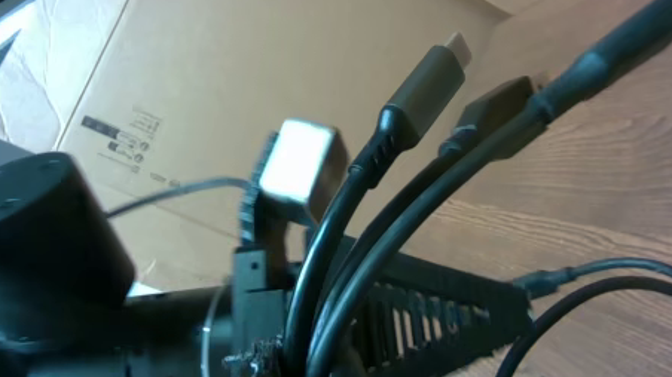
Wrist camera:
The depth of the spot at pixel (369, 110) is 98.7 cm.
The estimated depth of the spot at pixel (58, 123) from the camera is 88.6 cm.
The camera's distance to the spot at pixel (113, 253) comes out to 19.1 cm.
In camera coordinates, the spot at pixel (461, 239) has a depth of 77.6 cm.
Checking the spot at pixel (37, 91) against the spot at pixel (498, 205), the farther from the camera turns out to be the spot at pixel (37, 91).
